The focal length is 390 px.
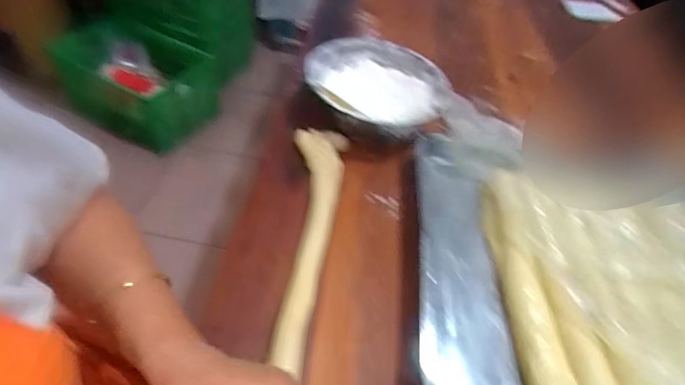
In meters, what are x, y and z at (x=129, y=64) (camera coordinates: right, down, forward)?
(-0.857, -0.514, 1.567)

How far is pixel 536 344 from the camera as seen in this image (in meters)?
0.426

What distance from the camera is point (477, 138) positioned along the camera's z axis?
23.33 inches

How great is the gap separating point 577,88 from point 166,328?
1.070 metres

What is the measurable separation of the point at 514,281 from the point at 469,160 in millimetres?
198

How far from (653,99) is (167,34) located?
164.3cm

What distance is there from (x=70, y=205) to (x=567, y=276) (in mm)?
520

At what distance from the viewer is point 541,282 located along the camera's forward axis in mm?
479

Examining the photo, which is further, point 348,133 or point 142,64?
point 142,64

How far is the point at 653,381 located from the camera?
15.51 inches

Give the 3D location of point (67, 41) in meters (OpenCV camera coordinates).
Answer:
(-1.045, -0.574, 1.476)

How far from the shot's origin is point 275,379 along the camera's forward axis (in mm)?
261

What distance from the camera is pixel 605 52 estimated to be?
0.881 metres

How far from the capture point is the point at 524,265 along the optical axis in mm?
493

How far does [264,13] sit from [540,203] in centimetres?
208.8

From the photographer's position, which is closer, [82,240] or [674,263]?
[82,240]

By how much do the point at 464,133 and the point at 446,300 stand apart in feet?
0.877

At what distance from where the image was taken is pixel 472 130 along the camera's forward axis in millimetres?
595

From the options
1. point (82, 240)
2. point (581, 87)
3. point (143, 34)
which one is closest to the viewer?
point (82, 240)

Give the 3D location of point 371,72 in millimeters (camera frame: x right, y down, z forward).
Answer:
(54, -226, 732)

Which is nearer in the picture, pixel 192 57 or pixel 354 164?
pixel 354 164

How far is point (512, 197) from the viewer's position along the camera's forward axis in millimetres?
542

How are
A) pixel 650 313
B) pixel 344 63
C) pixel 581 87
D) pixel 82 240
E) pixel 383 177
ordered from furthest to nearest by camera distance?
pixel 581 87 → pixel 344 63 → pixel 383 177 → pixel 650 313 → pixel 82 240
